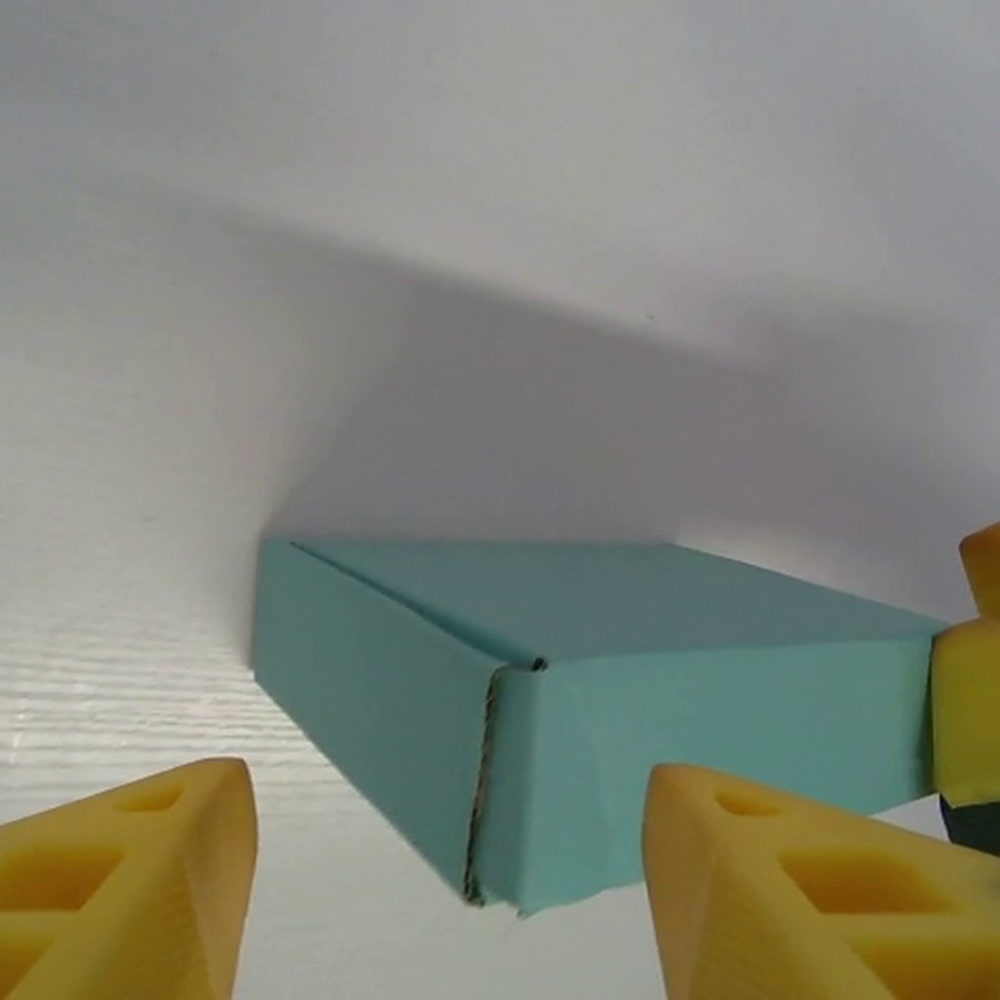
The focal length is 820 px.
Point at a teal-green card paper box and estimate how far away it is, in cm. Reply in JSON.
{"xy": [494, 688], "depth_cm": 12.8}
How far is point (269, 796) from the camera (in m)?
0.228
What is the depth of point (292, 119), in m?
0.190
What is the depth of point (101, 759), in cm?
20.0
